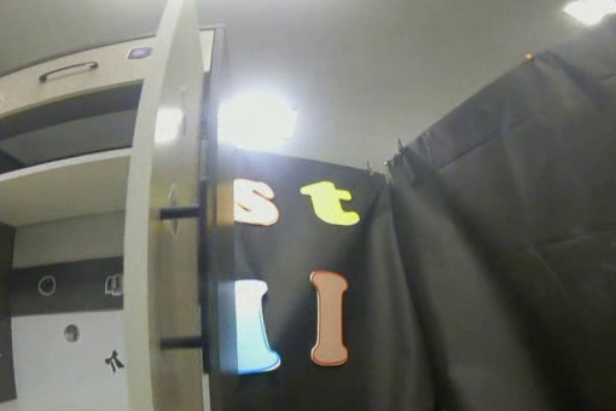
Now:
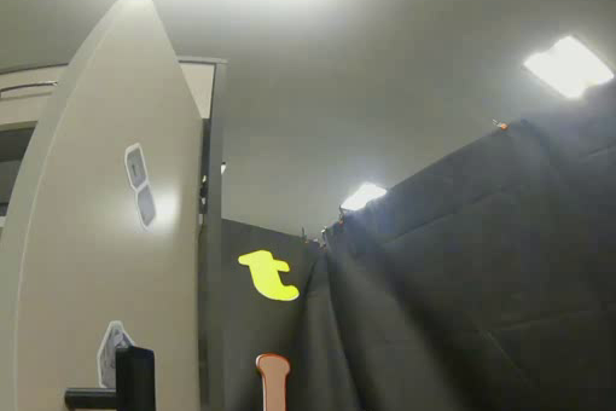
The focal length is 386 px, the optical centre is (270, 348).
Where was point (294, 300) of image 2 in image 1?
[355, 225]
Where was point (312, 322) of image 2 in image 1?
[374, 246]
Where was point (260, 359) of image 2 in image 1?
[315, 275]
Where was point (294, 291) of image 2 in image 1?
[355, 217]
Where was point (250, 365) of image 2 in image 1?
[305, 280]
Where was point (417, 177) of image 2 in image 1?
[462, 106]
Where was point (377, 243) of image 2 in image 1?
[432, 170]
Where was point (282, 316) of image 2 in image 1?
[344, 239]
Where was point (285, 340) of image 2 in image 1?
[346, 261]
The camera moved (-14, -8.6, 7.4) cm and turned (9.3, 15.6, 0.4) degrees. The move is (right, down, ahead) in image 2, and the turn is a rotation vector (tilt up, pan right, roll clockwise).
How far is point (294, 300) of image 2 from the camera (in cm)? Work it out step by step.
Same point in image 1: (355, 225)
Lens distortion: too large to triangulate
Depth by eye ≈ 126.5 cm
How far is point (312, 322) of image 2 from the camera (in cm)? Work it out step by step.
Same point in image 1: (374, 246)
Lens distortion: too large to triangulate
Depth by eye ≈ 129.2 cm
